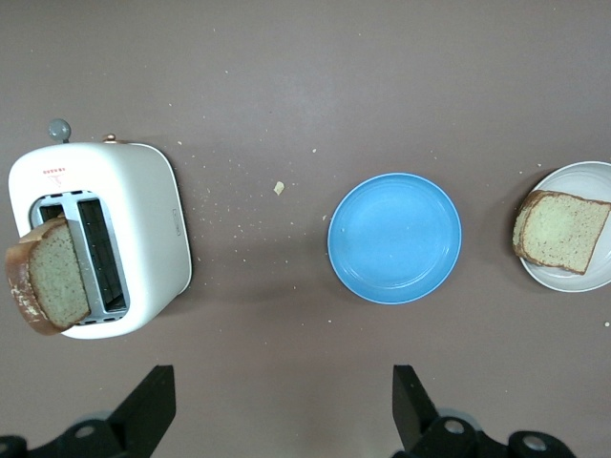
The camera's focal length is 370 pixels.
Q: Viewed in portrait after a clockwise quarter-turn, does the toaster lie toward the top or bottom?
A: top
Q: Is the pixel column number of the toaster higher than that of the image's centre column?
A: no
